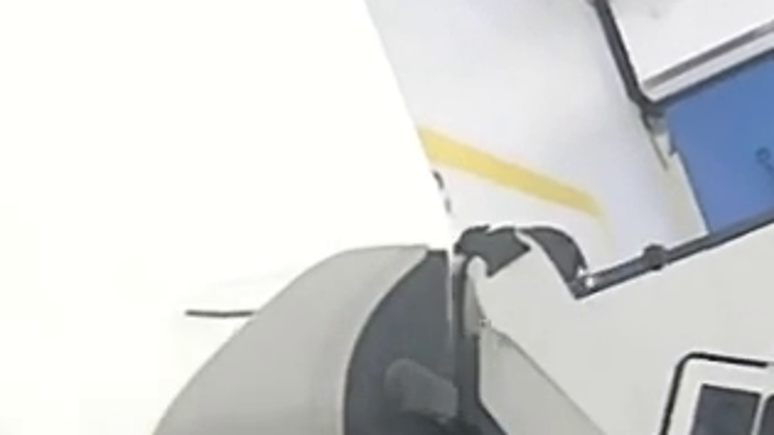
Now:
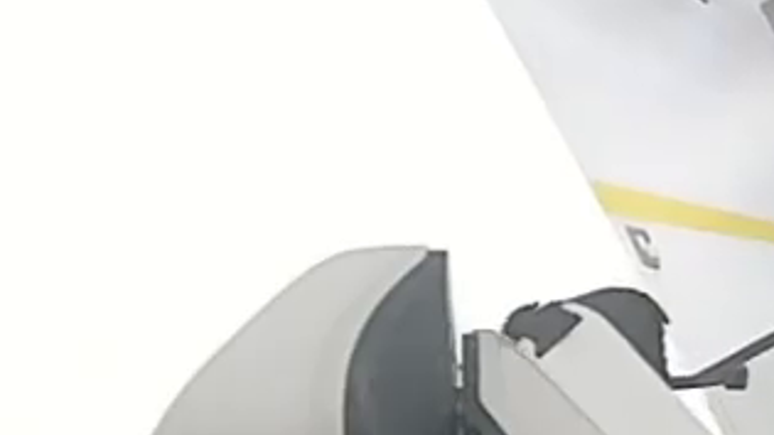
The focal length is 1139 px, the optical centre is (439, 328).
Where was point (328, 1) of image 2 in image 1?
out of view
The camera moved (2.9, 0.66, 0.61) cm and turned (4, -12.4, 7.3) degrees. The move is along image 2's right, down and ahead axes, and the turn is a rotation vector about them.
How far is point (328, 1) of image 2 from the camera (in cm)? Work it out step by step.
Same point in image 1: out of view, so can't triangulate
Depth ≈ 53.1 cm
